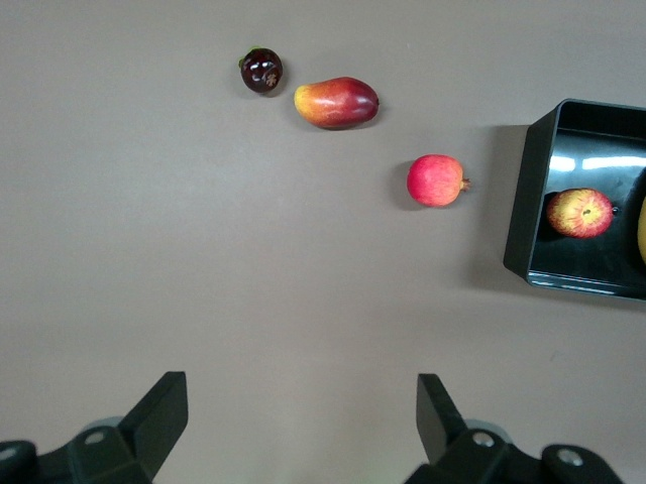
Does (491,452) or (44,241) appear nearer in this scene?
(491,452)

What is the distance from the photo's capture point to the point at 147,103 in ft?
2.015

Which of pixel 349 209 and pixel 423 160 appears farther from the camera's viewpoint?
pixel 349 209

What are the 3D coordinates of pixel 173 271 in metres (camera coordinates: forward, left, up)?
(0.640, 0.251, -0.042)

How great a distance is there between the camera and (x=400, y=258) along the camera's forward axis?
2.025 ft

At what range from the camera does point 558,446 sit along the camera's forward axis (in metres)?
0.099

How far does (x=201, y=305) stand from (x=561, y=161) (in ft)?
2.000

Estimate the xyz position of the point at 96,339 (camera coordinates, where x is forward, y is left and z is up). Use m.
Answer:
(0.659, 0.390, -0.158)

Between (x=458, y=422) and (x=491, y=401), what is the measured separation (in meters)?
0.601

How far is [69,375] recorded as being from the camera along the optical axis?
66.8cm

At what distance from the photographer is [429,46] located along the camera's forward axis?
584 mm

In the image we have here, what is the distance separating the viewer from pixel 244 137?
0.612 meters

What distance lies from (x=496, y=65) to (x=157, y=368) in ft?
2.382

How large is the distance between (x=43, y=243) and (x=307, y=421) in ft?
1.743

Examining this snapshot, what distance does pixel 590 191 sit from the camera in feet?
1.752

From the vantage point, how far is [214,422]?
0.664 meters

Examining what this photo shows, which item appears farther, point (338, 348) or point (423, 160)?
point (338, 348)

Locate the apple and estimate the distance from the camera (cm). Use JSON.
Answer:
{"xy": [580, 213], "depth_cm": 53.0}
